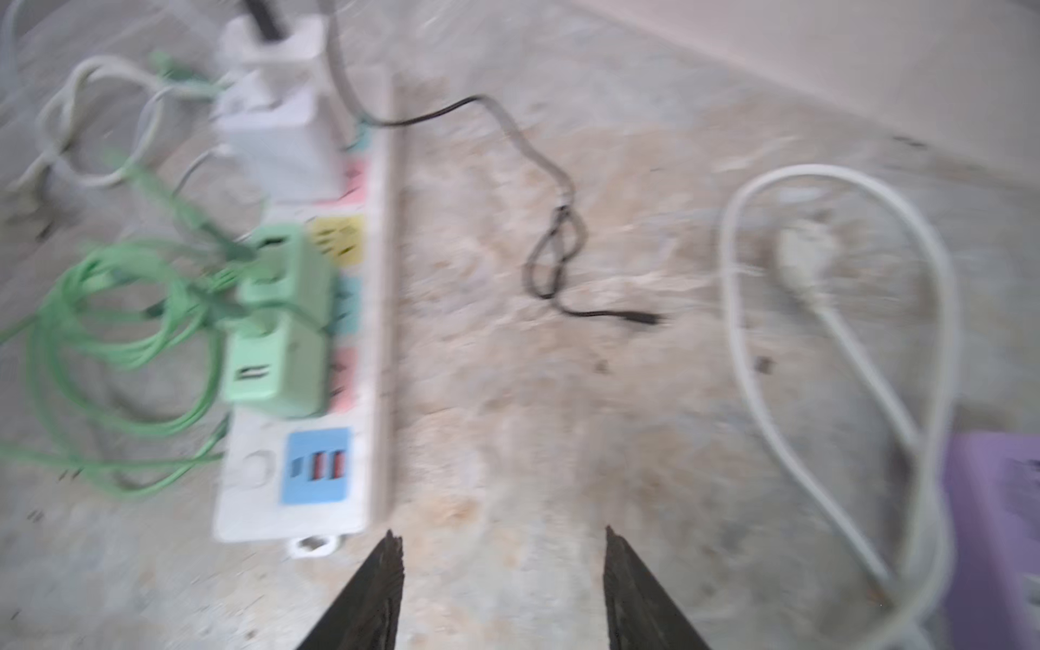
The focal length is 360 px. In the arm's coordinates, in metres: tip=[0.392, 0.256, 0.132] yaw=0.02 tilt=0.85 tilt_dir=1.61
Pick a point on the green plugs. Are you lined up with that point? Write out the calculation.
Green plugs: pixel (275, 321)
Spot straight below the gripper: (501, 530)
Offset right in the image ≈ -0.099 m
Offset up in the image ≈ 0.085 m
Image right, in the arm's axes = (cos(yaw), sin(yaw)) = (cos(0.02), sin(0.02)) = (1.000, 0.020)
Image up, in the arm's axes = (-sin(yaw), cos(yaw)) = (-0.020, 1.000)
Move = offset right × image right + offset up × image up = -0.099 × (1.000, 0.020) + 0.085 × (-0.020, 1.000) = (-0.101, 0.083) m
Goal = tip + move = (0.392, 0.256) + (-0.101, 0.083) = (0.291, 0.339) m
Length of the move = √((-0.101)² + 0.083²) = 0.131 m
Lined up (within 0.02 m)? 0.131 ≥ 0.02, so no
